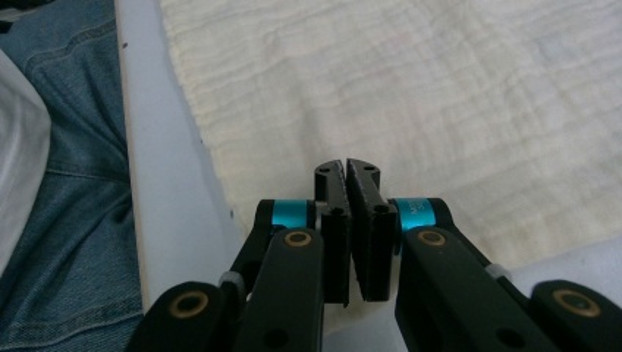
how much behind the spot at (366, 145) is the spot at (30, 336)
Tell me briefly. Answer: Around 66 mm deeper.
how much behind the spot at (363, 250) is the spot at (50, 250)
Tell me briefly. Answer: Around 125 mm deeper.
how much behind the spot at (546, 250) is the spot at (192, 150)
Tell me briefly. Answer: Around 26 mm deeper.
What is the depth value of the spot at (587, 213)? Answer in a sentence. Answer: The depth is 101 mm.
